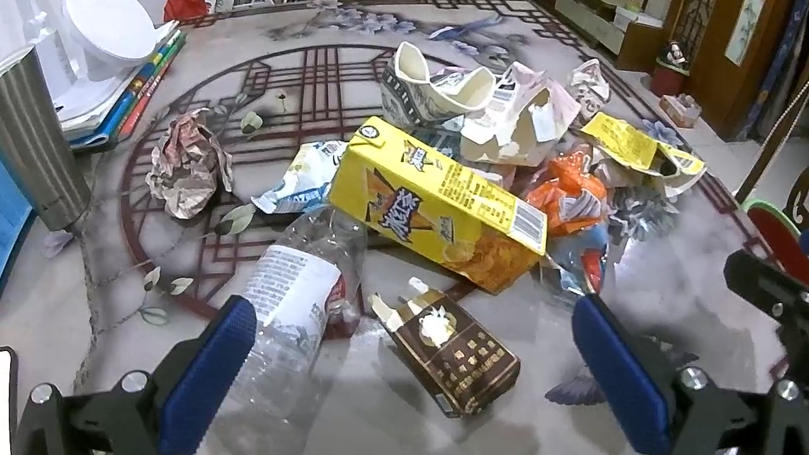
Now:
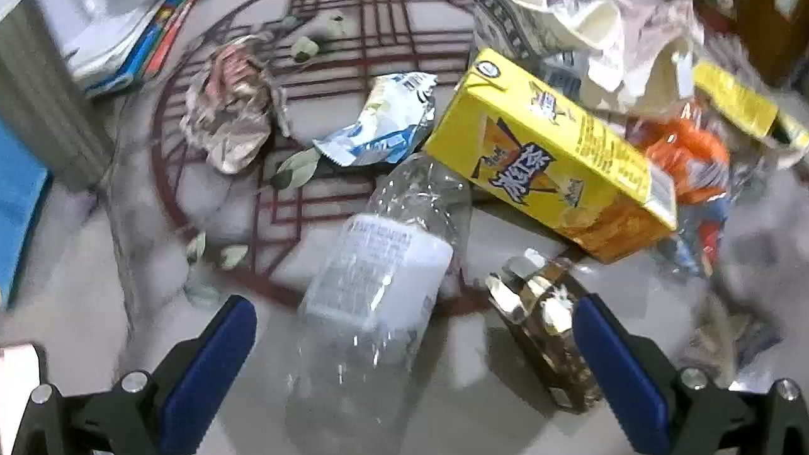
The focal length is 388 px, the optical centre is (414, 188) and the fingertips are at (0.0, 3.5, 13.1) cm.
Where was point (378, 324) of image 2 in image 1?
[276, 327]
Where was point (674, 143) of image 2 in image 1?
[555, 185]
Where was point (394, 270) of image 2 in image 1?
[290, 284]
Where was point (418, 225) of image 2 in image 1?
[315, 253]
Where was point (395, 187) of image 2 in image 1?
[301, 227]
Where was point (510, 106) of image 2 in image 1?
[383, 159]
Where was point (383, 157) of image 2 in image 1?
[300, 208]
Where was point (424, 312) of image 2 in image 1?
[314, 318]
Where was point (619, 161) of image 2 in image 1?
[482, 198]
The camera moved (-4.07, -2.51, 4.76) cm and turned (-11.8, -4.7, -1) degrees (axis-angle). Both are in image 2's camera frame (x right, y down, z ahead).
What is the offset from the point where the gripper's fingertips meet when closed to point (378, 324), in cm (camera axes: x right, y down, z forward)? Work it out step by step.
Same point in image 1: (276, 327)
Lens distortion: too large to triangulate
Estimated depth ≈ 13.9 cm
Right of the camera ≈ -1.4 cm
Down from the camera ≈ 5.1 cm
Offset = (right, down, depth) − fingertips = (-1.4, 5.1, 13.9) − (0.0, 3.5, 13.1) = (-1.4, 1.6, 0.8) cm
Is that point where the fingertips would close? maybe
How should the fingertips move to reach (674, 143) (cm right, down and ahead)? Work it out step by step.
Same point in image 1: (555, 185)
Lens distortion: too large to triangulate
Estimated depth ≈ 20.2 cm
Right of the camera ≈ 16.3 cm
Down from the camera ≈ -2.8 cm
Offset = (right, down, depth) − fingertips = (16.3, -2.8, 20.2) − (0.0, 3.5, 13.1) = (16.3, -6.3, 7.1) cm
Is that point where the fingertips would close? no
